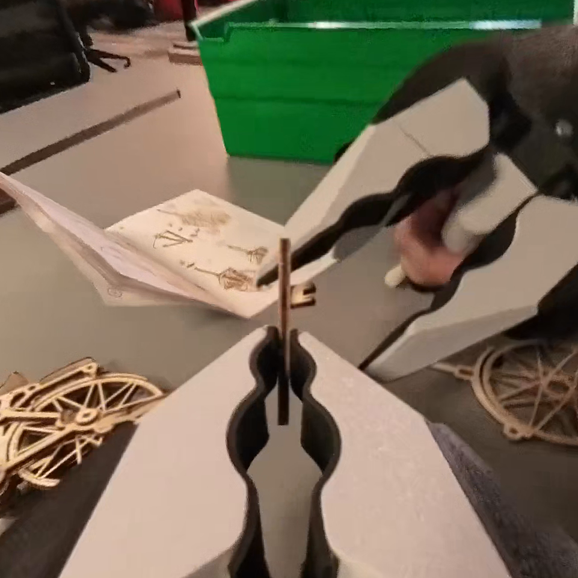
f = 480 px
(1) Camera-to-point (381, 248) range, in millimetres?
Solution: Roughly 336 mm from the viewpoint.
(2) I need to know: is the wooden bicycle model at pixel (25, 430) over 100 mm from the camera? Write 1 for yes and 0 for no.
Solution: 1
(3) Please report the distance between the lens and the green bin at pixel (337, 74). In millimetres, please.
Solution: I'd say 406 mm.
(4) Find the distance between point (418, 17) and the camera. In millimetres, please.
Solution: Roughly 549 mm from the viewpoint.
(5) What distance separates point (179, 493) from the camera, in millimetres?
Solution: 75 mm or so.
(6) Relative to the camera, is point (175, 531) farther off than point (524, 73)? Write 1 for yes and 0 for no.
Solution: 0
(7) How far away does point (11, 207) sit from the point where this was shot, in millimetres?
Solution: The depth is 420 mm.
